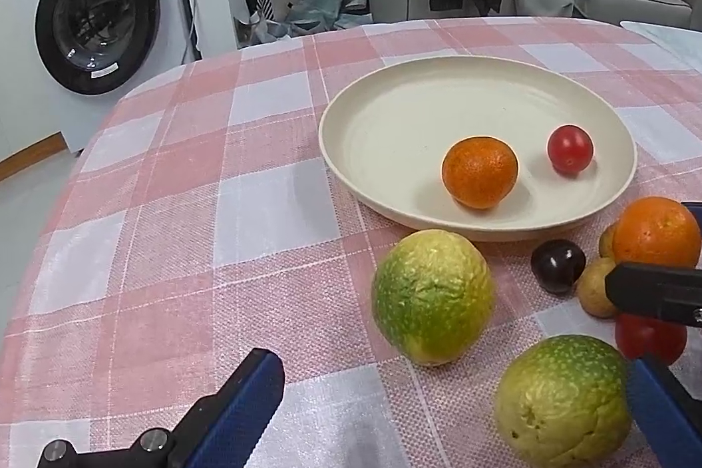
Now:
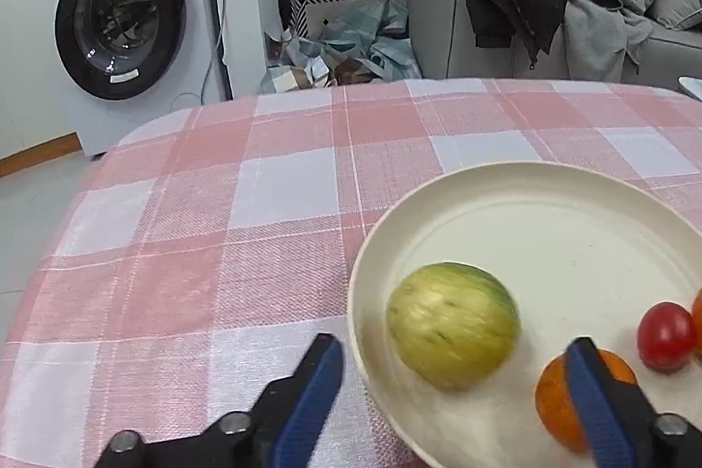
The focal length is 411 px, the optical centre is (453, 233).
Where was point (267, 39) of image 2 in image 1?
[236, 23]
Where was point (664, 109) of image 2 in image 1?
[585, 32]
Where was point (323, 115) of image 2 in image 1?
[294, 54]
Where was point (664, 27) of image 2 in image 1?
out of view
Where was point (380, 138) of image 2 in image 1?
[343, 62]
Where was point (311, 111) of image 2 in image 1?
[286, 52]
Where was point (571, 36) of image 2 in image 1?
out of view
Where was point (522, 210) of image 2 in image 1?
[450, 90]
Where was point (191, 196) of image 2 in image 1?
[196, 114]
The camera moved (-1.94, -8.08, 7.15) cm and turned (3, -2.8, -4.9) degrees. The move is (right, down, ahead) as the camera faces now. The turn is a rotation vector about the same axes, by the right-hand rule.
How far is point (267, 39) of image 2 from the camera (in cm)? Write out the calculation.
In image 1: (236, 23)
Lens distortion: too large to triangulate
Depth by eye ≈ 105.0 cm
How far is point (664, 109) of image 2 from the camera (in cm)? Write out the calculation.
In image 1: (585, 32)
Lens distortion: too large to triangulate
Depth by eye ≈ 39.8 cm
